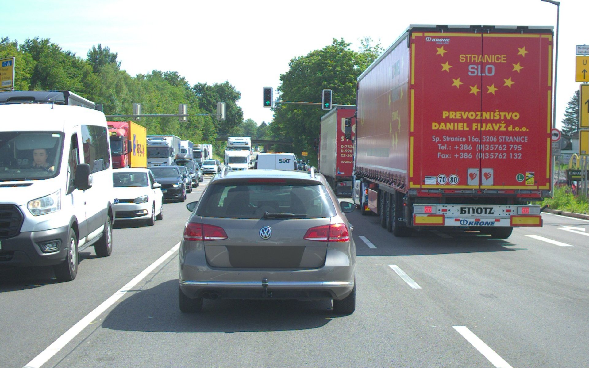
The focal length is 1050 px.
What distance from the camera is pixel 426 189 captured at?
60.4 ft

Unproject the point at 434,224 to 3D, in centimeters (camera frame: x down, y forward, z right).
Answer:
(77, 1853, 250)

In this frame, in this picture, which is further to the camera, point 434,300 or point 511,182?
point 511,182

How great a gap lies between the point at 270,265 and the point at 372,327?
120 cm

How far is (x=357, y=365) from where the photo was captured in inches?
315

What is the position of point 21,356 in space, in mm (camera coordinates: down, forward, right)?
(1379, 8290, -2138)

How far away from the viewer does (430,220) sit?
1861cm

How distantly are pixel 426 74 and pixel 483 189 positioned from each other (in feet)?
7.32

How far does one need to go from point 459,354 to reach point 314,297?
148 cm

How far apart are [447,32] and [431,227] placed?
3.43m

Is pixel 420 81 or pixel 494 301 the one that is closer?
pixel 494 301

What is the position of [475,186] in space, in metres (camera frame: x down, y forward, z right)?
(0.10, 18.50, 3.23)

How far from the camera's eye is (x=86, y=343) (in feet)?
29.2

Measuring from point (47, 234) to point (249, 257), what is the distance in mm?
5073

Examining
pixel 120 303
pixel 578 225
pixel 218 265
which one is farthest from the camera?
pixel 578 225

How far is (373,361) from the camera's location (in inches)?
324

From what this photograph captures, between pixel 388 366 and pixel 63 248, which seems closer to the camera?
pixel 388 366

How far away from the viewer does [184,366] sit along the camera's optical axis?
315 inches

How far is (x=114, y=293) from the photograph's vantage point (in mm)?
12210

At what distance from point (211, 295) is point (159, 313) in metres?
1.42

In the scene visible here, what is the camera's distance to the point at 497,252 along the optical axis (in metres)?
18.3

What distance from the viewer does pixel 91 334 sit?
30.3 ft

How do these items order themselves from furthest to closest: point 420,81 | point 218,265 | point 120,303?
point 420,81, point 120,303, point 218,265
